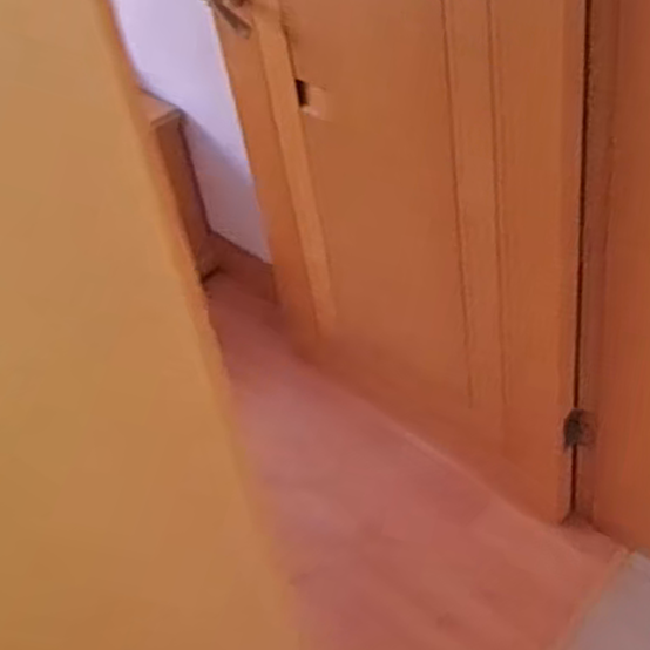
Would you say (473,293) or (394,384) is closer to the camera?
(473,293)

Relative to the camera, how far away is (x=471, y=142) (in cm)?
131.9

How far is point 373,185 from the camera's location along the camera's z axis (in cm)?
162.1

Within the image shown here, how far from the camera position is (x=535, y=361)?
154.7cm

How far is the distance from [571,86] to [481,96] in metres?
0.15

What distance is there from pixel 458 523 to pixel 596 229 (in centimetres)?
79.3

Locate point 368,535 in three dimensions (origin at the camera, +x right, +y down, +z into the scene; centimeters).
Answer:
(9.9, 41.2, 189.9)

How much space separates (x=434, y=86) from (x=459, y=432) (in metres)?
0.77

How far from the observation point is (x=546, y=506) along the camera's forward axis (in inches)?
69.59

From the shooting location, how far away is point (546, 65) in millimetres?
1108

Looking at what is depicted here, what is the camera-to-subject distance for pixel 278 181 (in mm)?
1798

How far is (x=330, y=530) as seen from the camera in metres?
1.92

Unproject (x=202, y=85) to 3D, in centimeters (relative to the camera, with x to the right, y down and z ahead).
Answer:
(-29.1, -57.8, 216.4)

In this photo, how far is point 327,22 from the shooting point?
4.575ft

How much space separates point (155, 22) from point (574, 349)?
121.3cm

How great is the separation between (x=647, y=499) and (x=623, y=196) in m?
0.66

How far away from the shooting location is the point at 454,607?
1.83 metres

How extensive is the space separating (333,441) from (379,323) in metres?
0.29

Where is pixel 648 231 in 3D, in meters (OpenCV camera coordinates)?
(0.463, -0.129, 1.226)
